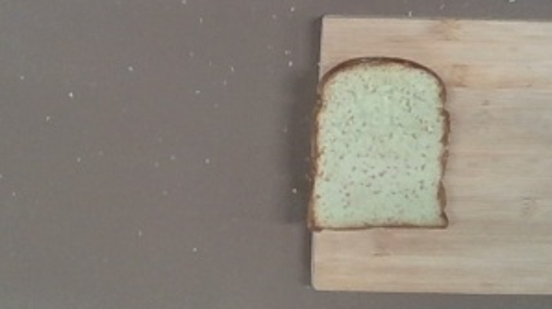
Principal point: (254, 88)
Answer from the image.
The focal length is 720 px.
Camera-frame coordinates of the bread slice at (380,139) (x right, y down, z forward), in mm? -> (102, 42, 584)
